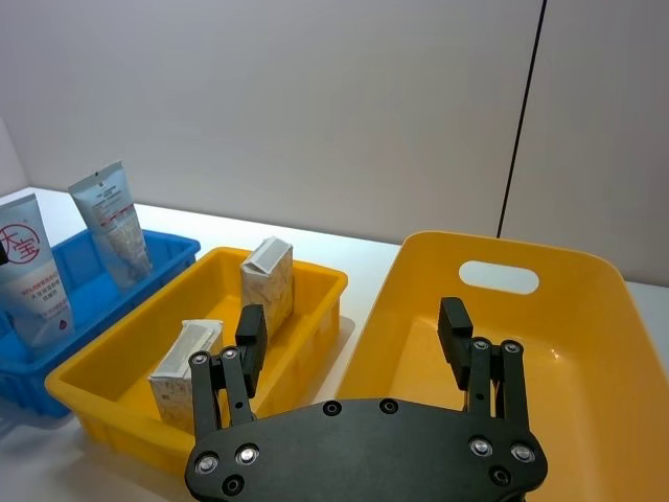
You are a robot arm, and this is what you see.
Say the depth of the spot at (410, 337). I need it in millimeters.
474 mm
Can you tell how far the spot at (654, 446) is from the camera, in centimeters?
27.3 cm
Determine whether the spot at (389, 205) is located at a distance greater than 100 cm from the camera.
No
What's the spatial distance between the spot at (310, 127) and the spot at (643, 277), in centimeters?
52.3 cm
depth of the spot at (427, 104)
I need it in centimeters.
54.4 cm
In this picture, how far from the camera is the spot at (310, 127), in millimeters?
617 mm
